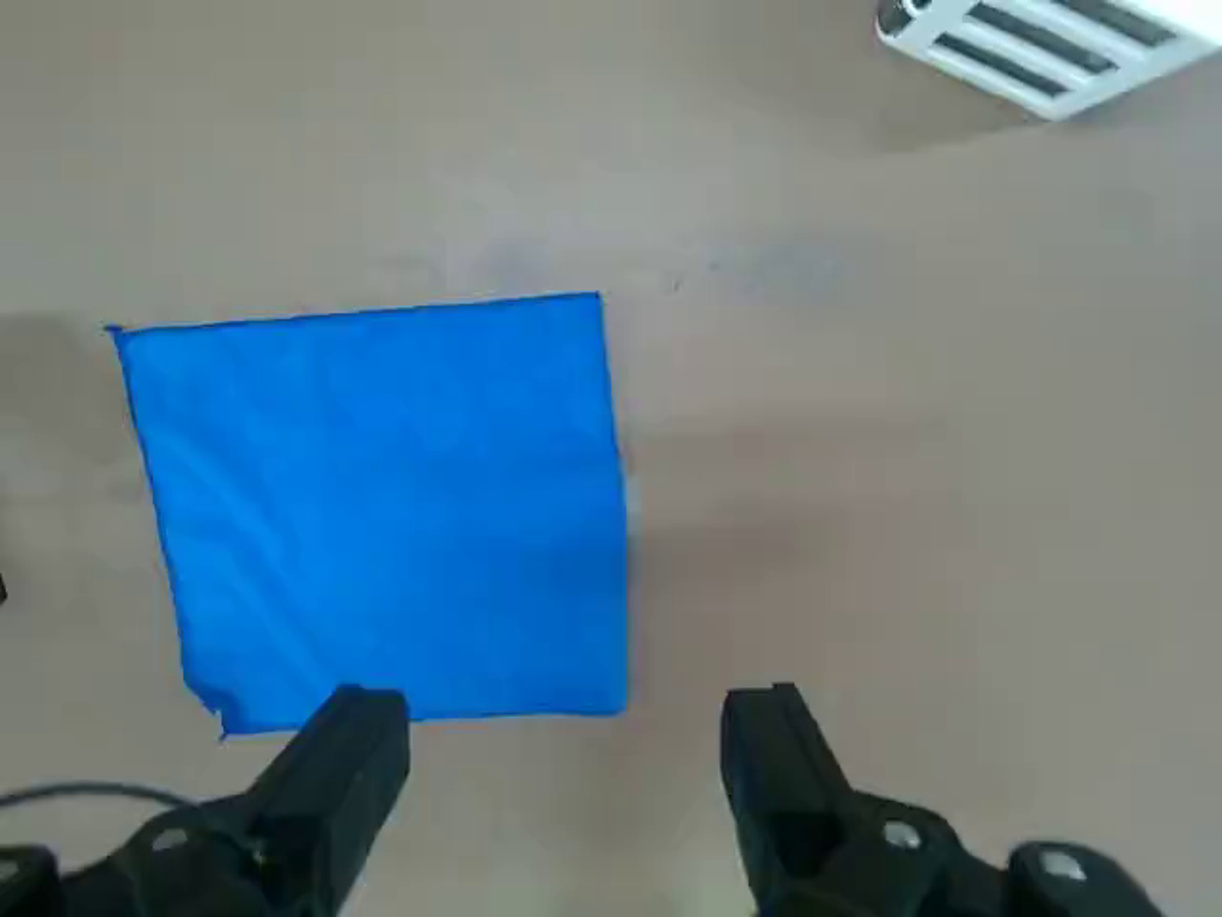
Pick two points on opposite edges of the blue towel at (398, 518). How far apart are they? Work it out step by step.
Physical size ≈ 38.3 cm
Endpoints: (161, 536), (624, 501)
Size in the image = √((624 − 161)² + (536 − 501)²) = 464 px
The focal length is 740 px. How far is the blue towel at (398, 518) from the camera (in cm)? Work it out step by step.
Depth = focal length × physical size / size in the image = 740 × 38.3 / 464 = 61.1 cm
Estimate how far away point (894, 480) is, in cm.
60.9
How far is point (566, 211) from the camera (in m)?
0.566
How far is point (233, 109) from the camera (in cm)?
54.8
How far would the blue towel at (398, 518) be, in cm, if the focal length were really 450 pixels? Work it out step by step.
Depth = focal length × physical size / size in the image = 450 × 38.3 / 464 = 37.1 cm
